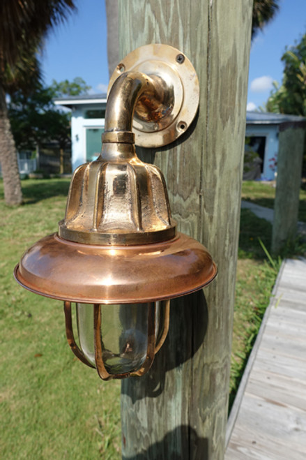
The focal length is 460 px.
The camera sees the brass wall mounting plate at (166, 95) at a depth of 61.5 cm.
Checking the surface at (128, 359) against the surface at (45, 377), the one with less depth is the surface at (128, 359).
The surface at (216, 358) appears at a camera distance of 64.3 cm.
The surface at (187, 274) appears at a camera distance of 56.4 cm.
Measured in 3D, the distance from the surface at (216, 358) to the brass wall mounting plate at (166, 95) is 36.9 cm.
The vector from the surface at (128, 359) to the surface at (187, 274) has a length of 14.1 cm.
